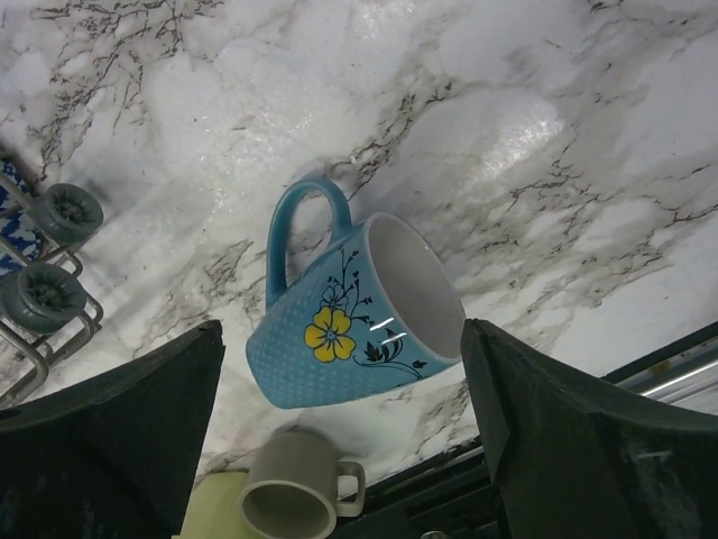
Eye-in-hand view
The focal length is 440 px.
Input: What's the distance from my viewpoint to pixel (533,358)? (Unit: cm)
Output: 10.4 cm or so.
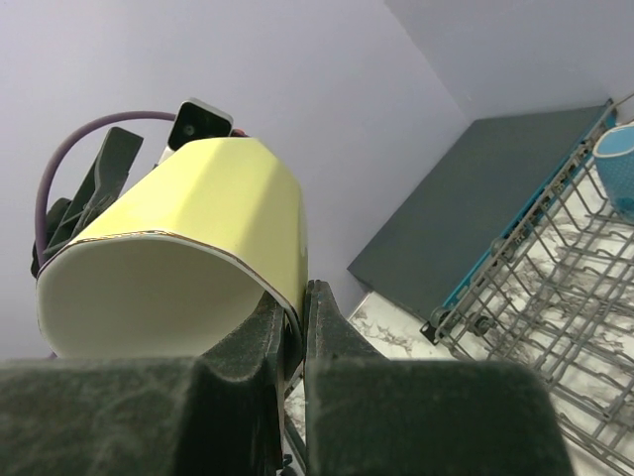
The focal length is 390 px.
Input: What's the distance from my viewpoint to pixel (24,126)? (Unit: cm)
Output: 57.9 cm or so.
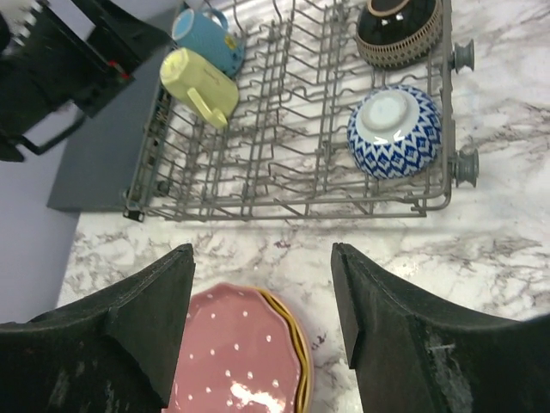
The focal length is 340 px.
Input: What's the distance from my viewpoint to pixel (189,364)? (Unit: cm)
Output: 42.4 cm or so.
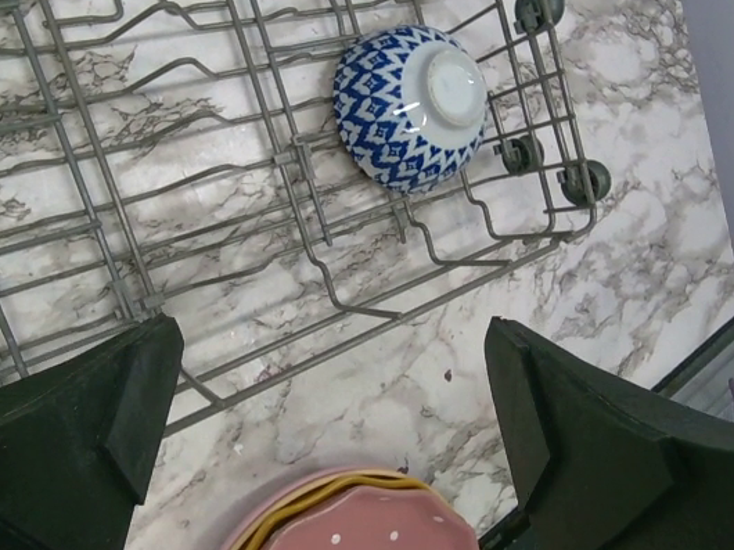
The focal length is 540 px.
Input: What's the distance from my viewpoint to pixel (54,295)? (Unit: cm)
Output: 28.6 cm or so.
